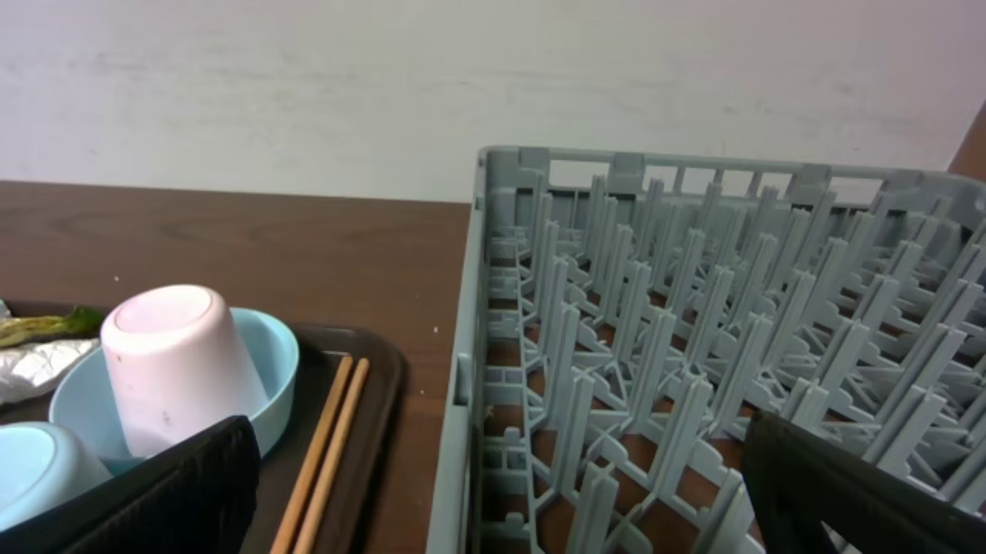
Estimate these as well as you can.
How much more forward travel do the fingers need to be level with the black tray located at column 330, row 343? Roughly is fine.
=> 24 cm
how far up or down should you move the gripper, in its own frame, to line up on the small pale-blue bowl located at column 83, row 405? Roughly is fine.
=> 10 cm down
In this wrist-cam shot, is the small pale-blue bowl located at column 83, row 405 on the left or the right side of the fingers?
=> left
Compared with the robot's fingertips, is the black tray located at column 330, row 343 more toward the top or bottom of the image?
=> top
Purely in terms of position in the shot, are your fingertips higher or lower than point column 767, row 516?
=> higher
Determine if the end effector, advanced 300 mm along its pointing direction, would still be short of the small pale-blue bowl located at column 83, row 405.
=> no
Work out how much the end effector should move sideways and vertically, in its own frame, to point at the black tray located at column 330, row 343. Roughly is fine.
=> 12 cm to the left, 13 cm down
